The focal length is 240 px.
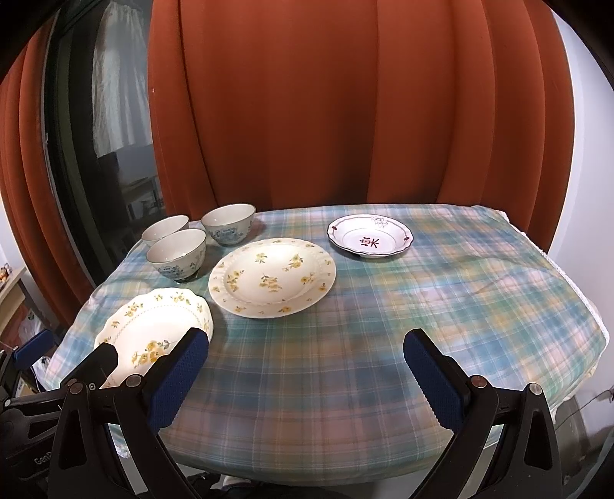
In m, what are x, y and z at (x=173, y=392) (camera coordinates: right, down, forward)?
(-0.048, 0.048, 0.067)

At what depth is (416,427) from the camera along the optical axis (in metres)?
0.183

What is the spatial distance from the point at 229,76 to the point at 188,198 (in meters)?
0.365

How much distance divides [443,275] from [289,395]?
0.332 metres

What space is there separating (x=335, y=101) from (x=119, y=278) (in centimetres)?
66.3

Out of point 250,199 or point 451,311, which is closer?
point 451,311

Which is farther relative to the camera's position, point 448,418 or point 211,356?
point 211,356

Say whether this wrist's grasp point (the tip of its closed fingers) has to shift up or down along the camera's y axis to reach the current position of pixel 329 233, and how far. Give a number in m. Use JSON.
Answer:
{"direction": "up", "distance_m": 0.096}

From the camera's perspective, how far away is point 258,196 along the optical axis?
0.633 metres

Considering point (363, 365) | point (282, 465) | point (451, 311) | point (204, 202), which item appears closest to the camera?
point (282, 465)

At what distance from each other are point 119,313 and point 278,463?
1.080 ft

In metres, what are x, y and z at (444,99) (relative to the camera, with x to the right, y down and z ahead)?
(0.372, -0.435, 0.436)

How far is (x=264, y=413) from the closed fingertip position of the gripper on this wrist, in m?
0.159

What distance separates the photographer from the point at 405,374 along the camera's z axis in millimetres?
242

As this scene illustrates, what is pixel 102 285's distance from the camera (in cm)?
41.0

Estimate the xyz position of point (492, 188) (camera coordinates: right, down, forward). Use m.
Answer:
(0.612, -0.244, 0.565)

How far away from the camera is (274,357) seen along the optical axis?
0.916 ft

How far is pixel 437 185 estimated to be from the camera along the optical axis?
61.0 centimetres

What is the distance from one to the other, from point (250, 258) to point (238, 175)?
0.942 feet

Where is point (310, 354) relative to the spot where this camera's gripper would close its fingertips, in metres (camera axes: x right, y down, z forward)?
(0.005, 0.078, 0.151)

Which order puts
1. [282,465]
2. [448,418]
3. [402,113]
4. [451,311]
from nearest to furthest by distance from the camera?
[448,418], [282,465], [451,311], [402,113]

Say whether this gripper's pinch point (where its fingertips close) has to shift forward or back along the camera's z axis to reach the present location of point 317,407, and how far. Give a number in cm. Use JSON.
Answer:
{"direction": "forward", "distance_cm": 9.2}

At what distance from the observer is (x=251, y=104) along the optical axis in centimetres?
46.5

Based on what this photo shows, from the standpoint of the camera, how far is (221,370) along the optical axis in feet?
0.859

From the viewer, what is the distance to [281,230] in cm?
55.9

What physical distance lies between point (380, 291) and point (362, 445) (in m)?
0.240
